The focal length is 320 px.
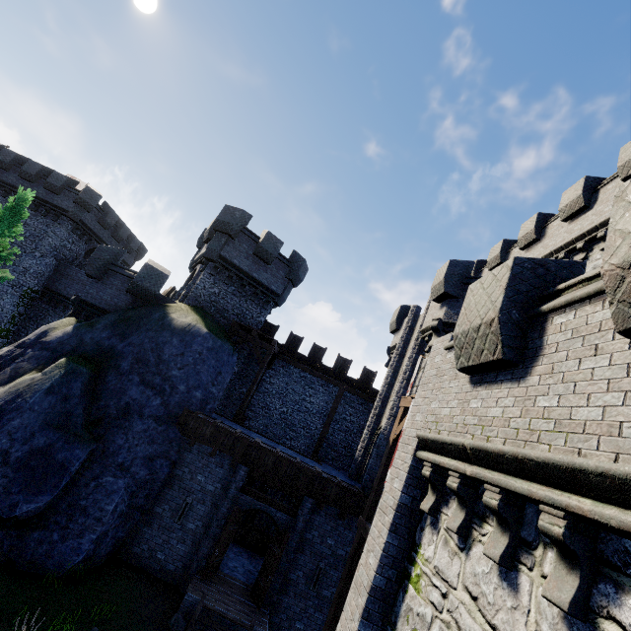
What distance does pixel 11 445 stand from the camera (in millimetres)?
10336

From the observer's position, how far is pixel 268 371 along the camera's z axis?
21625mm

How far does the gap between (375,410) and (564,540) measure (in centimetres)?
1575

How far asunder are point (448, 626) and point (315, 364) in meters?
18.7

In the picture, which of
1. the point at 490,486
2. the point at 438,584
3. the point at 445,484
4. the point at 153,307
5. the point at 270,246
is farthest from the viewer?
the point at 270,246

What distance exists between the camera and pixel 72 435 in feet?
37.7

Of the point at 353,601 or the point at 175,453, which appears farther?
the point at 175,453

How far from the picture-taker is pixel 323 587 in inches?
495

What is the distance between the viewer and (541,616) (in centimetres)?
335

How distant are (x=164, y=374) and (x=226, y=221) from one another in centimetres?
996

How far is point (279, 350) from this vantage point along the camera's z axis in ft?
70.5

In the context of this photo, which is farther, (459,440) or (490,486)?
(459,440)

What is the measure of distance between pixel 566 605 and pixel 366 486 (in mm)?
12658

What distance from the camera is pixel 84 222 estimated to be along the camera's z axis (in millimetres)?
28422

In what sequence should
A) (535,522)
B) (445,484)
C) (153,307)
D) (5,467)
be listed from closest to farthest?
(535,522) → (445,484) → (5,467) → (153,307)

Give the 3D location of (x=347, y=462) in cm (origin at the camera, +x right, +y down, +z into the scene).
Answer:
(208, 956, 2047)

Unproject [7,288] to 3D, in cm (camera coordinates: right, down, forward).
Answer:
(-2438, -215, 2497)

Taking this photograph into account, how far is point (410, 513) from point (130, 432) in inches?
441

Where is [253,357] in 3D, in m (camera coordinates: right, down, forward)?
(-4.26, 2.89, 21.80)

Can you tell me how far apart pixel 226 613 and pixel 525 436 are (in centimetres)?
1221

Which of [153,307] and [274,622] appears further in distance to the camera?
[153,307]

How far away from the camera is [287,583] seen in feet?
41.0

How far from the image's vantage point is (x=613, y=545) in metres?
3.02
